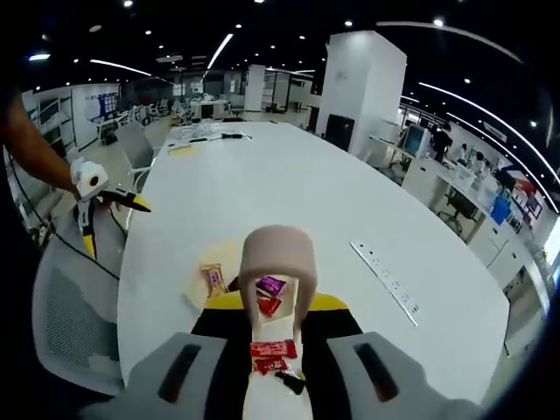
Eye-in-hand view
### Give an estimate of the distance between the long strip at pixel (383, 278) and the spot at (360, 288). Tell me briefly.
Best guess: 7.8 centimeters.

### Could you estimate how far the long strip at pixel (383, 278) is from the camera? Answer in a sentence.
Its depth is about 38.0 centimeters.

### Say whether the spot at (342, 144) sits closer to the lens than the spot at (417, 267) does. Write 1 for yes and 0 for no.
0

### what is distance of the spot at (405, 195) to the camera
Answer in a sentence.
It's about 77.8 centimeters away.

